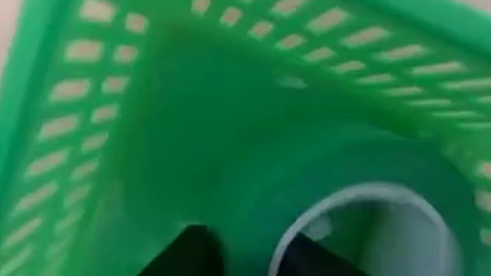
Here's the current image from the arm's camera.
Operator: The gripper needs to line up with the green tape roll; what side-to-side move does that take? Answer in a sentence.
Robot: The side offset from the fingertips to the green tape roll works out to 1.7 cm right.
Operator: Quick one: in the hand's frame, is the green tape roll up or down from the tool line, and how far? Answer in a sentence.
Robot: The vertical component of the green tape roll's offset from the gripper axis, in the wrist image, is 2.0 cm up.
